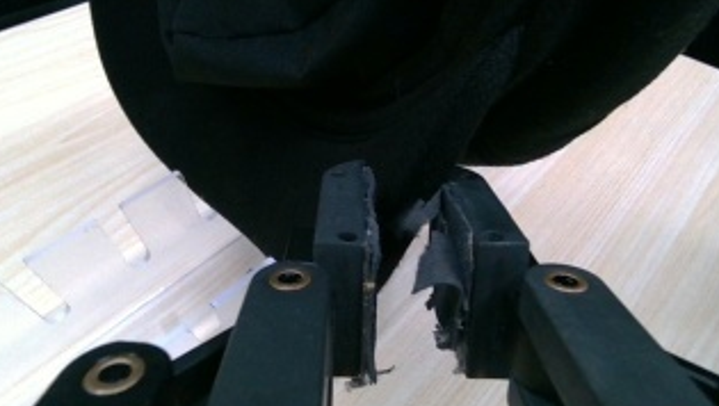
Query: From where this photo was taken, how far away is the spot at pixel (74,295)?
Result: Looks like 21.1 cm.
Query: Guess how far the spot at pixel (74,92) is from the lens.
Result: Depth: 36.1 cm.
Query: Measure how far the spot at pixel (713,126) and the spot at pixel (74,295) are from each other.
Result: It's about 42.6 cm.
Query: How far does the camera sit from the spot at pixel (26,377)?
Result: It's about 21.7 cm away.
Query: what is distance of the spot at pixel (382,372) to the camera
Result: It's 23.5 cm away.
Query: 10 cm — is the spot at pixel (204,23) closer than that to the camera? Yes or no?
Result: no
